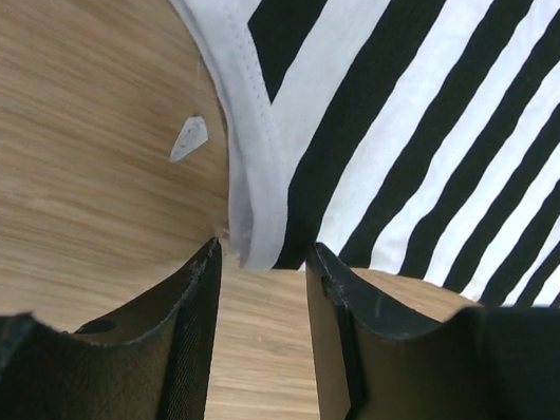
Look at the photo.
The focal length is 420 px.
Operator: Would you say point (x=452, y=255) or the small white scrap located at (x=190, y=137) is farther from the camera?
[1] the small white scrap located at (x=190, y=137)
[2] point (x=452, y=255)
Robot: [2]
Operator: Would you say point (x=58, y=74) or point (x=259, y=378) is farther from the camera?
[1] point (x=259, y=378)
[2] point (x=58, y=74)
Robot: [1]
Operator: Would you say point (x=256, y=60) or point (x=314, y=169) is farther from the camera?
[1] point (x=256, y=60)
[2] point (x=314, y=169)
Robot: [2]
